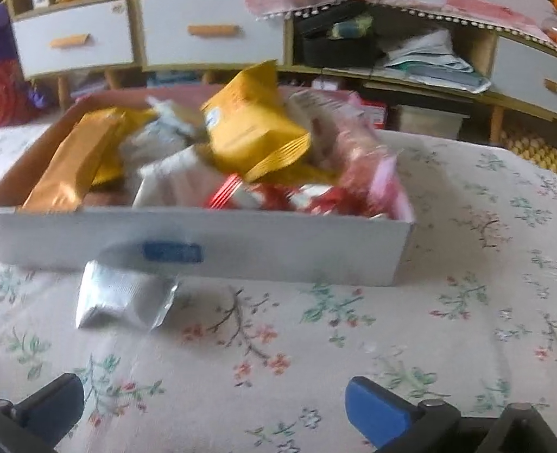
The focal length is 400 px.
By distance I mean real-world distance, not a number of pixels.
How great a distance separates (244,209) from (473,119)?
1237 millimetres

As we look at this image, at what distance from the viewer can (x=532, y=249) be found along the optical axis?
0.882ft

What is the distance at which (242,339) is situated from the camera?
0.190m

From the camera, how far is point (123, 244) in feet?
0.678

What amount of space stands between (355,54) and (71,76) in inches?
32.00

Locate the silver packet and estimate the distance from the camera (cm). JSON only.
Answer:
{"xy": [123, 301], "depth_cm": 18.3}

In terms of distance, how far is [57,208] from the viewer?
0.193 meters

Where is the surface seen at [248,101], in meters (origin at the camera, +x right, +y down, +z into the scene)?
(-0.017, -0.080, 0.250)

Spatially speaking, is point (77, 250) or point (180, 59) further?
point (180, 59)

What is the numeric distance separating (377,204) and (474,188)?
6.45 inches

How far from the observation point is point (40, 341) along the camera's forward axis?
181 mm

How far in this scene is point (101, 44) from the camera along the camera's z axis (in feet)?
3.058

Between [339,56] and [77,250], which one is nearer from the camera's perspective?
[77,250]

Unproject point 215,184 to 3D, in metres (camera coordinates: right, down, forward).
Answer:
(-0.035, -0.024, 0.225)

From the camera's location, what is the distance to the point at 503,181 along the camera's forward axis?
0.348 meters

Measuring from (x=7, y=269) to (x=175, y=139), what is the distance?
0.143m

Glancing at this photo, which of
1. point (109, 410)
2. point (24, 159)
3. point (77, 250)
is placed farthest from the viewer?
point (24, 159)

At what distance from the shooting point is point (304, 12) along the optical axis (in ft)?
2.904
